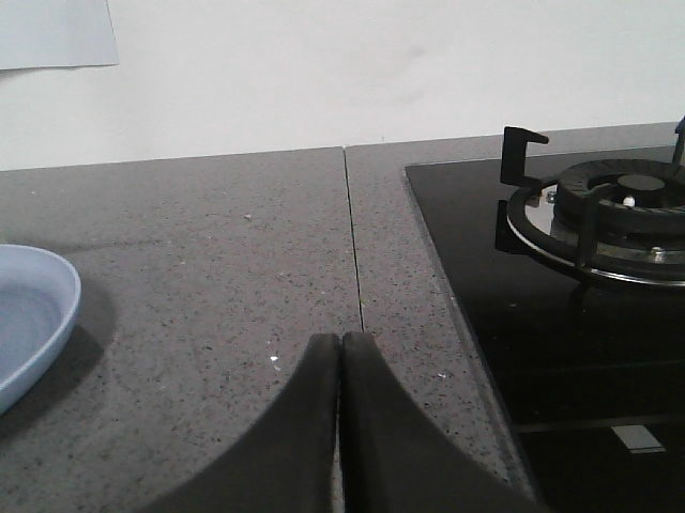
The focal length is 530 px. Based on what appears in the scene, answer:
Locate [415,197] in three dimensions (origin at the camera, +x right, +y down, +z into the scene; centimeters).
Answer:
(6.7, -3.9, 48.2)

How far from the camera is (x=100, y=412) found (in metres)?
0.27

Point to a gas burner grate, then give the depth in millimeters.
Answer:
(599, 214), 353 millimeters

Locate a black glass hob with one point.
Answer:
(557,322)

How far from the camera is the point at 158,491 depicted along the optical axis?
0.22 metres

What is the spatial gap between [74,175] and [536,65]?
0.54 meters

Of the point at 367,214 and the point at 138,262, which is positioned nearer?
the point at 138,262

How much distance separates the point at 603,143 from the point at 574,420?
0.43 m

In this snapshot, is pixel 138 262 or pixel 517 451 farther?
pixel 138 262

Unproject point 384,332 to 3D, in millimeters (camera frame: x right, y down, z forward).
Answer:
(25, 54, 311)

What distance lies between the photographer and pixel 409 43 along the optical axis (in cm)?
59.3

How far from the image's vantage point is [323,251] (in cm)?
40.8

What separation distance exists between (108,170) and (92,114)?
0.07m

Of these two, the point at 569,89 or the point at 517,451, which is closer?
the point at 517,451

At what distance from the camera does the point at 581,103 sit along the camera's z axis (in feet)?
2.07

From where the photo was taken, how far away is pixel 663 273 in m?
0.32

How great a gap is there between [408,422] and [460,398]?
0.19 metres

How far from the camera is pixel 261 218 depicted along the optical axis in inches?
18.59

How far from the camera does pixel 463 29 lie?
0.59 meters
